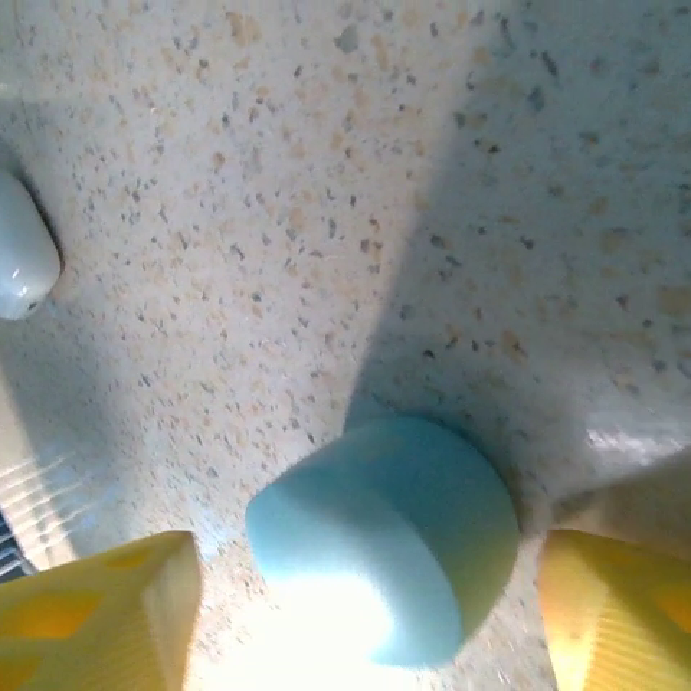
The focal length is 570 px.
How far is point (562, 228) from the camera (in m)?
0.073
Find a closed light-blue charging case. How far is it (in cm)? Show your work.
Location: (382, 533)
Edges: (303, 460), (487, 612)
Apparent span = √((487 − 303)² + (612 − 460)²) = 239 px
Actual span ≈ 3.8 cm
Distance from the camera = focal length × actual span ÷ apparent span = 570 × 3.8 ÷ 239 = 9.1 cm
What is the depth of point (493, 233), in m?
0.080
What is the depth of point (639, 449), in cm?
7.8
